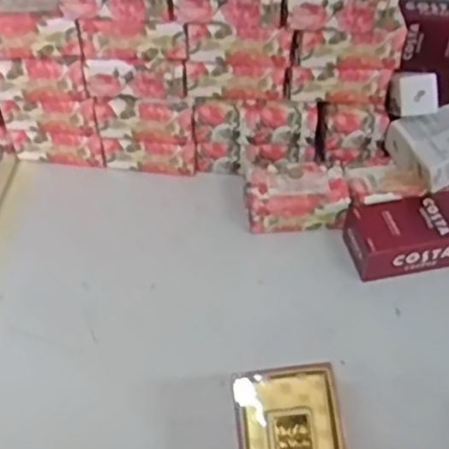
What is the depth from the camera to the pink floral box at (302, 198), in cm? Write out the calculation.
Edges: (243, 200), (350, 198)
Physical size parallel to the image plane ≈ 9.9 cm
Size in pixels = √((350 − 243)² + (200 − 198)²) = 107 px
Focal length ≈ 670 px
Depth = focal length × physical size / size in pixels = 670 × 9.9 / 107 = 62.0 cm
